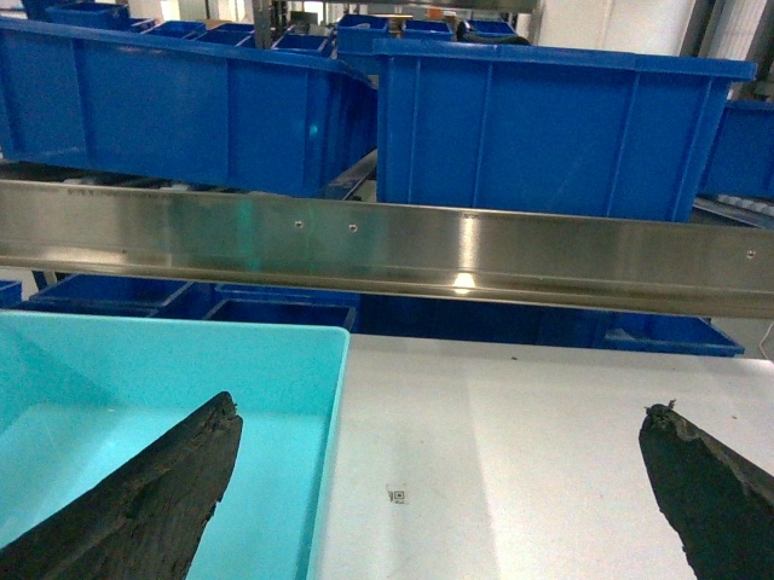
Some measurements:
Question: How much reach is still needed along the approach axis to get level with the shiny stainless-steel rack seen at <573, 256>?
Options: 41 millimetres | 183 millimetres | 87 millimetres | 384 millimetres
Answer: 384 millimetres

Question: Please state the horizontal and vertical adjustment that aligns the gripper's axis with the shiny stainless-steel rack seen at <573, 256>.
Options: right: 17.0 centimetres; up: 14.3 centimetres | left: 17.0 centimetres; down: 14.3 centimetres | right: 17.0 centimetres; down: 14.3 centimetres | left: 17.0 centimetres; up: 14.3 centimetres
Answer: right: 17.0 centimetres; down: 14.3 centimetres

